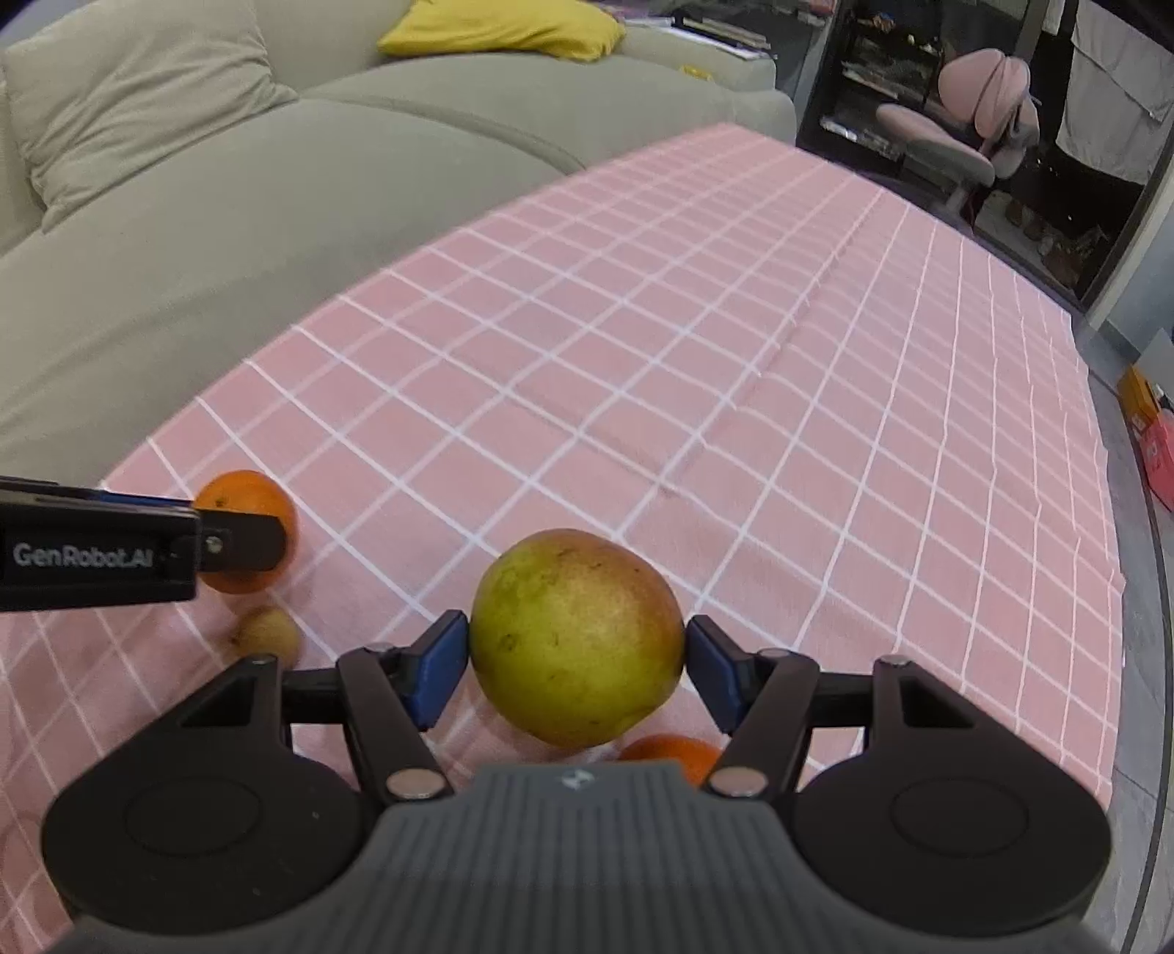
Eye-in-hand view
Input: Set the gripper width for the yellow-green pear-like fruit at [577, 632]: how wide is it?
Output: approximately 5.2 cm
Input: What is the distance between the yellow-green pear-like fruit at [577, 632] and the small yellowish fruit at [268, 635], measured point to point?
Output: approximately 12.9 cm
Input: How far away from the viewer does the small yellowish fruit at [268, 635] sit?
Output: approximately 17.4 cm
